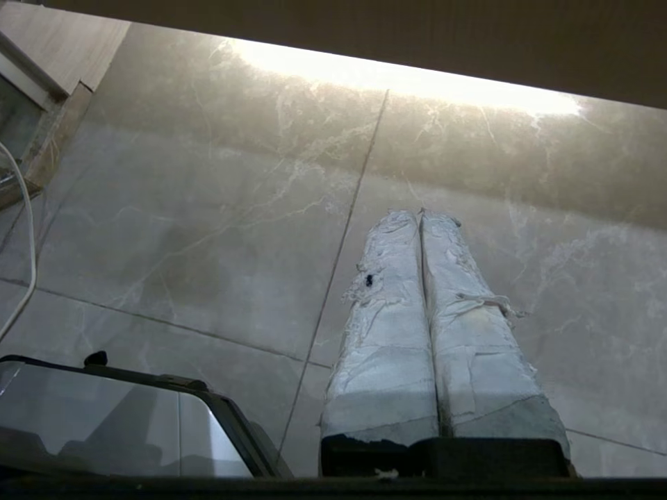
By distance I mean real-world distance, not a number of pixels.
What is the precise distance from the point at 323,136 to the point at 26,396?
566 millimetres

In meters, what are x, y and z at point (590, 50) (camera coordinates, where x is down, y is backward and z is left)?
(-0.227, -0.481, -0.291)

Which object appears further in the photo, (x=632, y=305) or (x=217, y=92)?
(x=217, y=92)

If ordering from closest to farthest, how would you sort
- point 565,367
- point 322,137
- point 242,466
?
point 242,466 → point 565,367 → point 322,137

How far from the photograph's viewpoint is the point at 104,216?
82.9cm

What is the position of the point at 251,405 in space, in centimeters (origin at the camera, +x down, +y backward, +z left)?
(23.1, -68.1, 12.0)

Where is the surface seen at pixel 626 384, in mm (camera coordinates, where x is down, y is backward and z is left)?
(192, -598, -417)

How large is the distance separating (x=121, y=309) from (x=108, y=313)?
22 mm

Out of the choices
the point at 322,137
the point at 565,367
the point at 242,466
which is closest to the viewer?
the point at 242,466

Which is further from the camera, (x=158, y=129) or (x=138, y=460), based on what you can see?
(x=158, y=129)

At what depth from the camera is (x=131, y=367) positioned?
727 millimetres

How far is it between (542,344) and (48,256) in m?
0.826

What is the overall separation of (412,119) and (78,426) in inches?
25.93

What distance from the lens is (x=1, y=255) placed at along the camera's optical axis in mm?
831

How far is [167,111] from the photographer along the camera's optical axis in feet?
2.907

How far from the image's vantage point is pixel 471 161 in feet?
2.480

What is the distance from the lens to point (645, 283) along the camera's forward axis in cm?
63.9

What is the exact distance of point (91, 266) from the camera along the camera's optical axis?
0.799 m

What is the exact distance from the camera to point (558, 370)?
62.0cm

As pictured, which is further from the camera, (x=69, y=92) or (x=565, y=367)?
(x=69, y=92)

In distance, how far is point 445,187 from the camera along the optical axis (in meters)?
0.747

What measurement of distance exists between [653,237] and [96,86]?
1.048m

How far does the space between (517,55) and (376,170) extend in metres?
0.311
